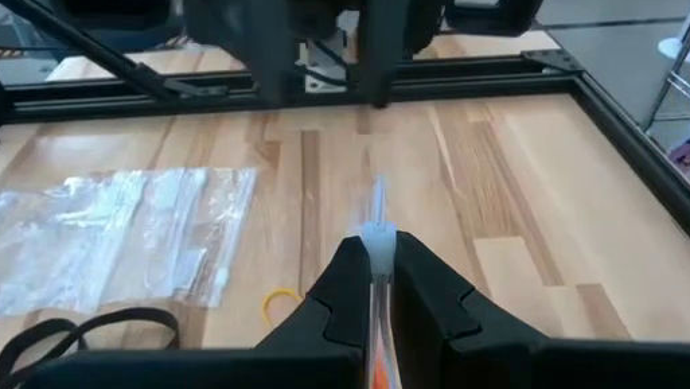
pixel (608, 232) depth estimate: 0.386 metres
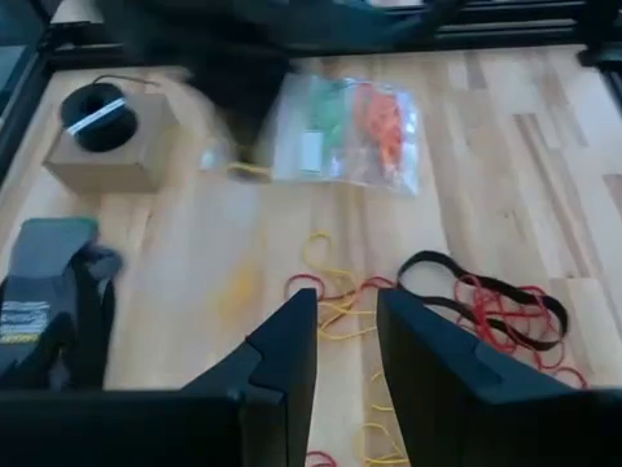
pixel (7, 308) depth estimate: 0.385 metres
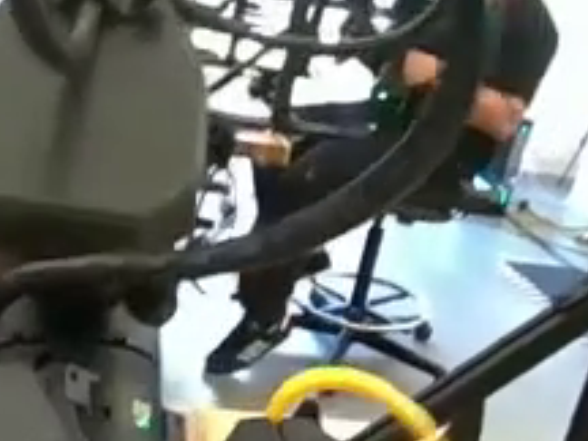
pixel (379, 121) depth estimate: 2.332 metres
